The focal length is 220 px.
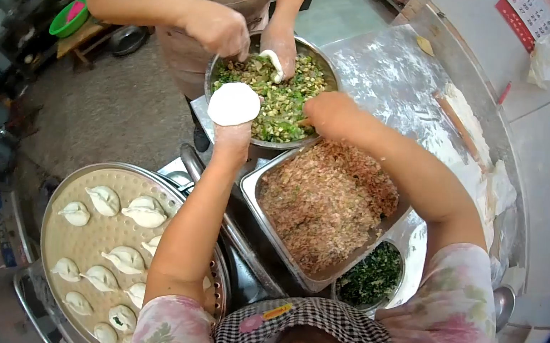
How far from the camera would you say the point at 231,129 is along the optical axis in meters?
0.295

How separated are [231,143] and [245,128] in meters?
0.029

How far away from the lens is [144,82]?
87.5 centimetres

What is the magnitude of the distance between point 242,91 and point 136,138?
89.7 cm

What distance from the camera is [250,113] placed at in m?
0.299

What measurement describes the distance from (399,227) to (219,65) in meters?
0.589

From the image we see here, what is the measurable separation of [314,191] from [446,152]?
54.0 centimetres

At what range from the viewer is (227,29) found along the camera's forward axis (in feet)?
0.922

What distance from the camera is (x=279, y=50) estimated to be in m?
0.376

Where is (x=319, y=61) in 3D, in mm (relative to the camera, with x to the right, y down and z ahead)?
(105, -255, 458)

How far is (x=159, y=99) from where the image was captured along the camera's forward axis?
941 millimetres

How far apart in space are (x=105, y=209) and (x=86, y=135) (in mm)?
846

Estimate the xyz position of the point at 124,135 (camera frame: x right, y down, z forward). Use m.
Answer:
(-0.736, -0.168, 0.885)

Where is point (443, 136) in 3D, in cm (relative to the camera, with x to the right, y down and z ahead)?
(57.9, -10.9, 58.4)

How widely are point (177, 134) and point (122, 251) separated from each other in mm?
813

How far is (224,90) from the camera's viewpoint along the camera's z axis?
30.6cm

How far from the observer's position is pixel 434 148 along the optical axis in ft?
1.870

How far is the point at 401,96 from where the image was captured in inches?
22.83
